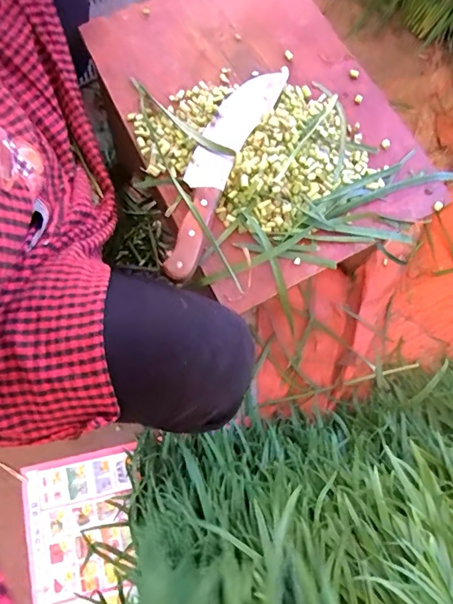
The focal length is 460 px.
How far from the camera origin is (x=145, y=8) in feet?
2.083

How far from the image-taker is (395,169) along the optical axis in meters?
0.581

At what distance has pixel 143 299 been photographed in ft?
1.388

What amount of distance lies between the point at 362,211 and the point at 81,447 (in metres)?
0.579

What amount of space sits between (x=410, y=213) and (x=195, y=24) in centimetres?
39.0

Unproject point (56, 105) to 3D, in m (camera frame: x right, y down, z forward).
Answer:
(-0.212, -0.245, 0.571)

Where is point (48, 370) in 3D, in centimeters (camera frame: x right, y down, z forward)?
(-15.1, 5.8, 38.7)

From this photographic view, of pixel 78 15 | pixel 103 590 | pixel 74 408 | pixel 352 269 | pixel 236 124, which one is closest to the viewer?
pixel 74 408

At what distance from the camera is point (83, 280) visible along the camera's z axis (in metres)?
0.428

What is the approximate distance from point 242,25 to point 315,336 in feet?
1.668

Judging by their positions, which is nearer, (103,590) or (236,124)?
(236,124)

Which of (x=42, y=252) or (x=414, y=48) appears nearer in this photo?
(x=42, y=252)

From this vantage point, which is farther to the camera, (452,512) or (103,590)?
(103,590)

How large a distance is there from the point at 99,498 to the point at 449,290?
2.411 ft

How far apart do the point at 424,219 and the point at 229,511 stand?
0.439 meters

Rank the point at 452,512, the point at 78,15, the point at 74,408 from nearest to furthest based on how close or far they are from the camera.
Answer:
the point at 74,408 → the point at 452,512 → the point at 78,15

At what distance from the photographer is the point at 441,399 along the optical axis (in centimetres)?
65.5

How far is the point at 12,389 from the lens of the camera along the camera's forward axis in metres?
0.396

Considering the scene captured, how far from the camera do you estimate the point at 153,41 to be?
624 mm

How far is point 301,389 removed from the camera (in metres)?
0.794

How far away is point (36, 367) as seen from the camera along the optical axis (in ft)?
1.274

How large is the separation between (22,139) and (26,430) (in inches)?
10.41

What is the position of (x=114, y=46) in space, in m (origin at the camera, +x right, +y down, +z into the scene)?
(-0.151, -0.345, 0.617)
